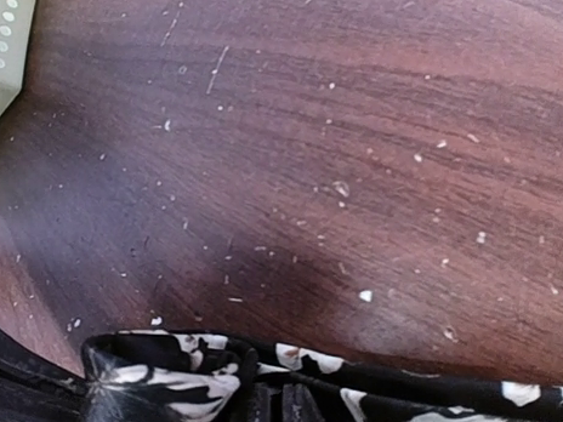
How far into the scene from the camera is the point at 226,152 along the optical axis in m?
0.127

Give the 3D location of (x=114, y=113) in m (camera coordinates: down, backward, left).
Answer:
(-0.041, -0.163, 0.071)

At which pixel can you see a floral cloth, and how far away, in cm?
(149,401), 6.6 cm

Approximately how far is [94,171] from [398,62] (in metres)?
0.129

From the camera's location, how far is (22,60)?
0.225 metres

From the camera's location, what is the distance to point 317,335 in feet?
0.337

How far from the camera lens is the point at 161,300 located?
0.131 metres

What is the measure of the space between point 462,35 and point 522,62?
0.018 m

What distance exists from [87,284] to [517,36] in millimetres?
171

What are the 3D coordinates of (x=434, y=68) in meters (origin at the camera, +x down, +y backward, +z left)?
(-0.036, -0.097, -0.040)

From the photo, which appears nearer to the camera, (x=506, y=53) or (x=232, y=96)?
(x=506, y=53)

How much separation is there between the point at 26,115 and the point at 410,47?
224 mm

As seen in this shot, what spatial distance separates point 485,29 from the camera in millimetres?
91

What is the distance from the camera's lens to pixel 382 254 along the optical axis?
0.320 ft

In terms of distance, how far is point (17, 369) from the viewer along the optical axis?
0.081 m

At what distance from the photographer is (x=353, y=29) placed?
110 millimetres

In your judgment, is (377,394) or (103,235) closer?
(377,394)

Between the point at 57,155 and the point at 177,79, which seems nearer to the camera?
the point at 177,79
